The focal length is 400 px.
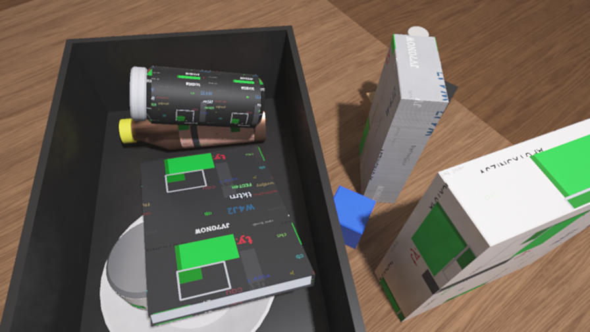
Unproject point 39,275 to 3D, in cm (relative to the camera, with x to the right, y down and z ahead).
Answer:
(-21.1, 9.0, 33.1)

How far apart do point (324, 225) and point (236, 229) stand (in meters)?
0.08

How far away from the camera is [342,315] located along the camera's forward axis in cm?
33.5

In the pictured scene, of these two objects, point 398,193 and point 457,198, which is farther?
point 398,193

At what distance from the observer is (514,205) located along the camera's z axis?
10.27 inches

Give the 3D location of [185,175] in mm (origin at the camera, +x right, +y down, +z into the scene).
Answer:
(-120, 10, 437)

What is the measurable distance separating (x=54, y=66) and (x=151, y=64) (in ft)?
0.68

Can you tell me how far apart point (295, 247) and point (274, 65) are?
0.865ft

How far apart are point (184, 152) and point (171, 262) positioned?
20.4 centimetres

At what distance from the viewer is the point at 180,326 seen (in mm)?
397

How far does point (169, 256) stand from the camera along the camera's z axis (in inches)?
13.74

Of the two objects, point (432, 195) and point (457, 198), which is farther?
point (432, 195)

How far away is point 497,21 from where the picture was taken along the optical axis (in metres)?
1.71

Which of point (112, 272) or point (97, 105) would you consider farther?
point (97, 105)

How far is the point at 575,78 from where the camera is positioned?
153.5cm

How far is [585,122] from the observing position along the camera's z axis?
30.4cm

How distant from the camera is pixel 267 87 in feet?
1.83
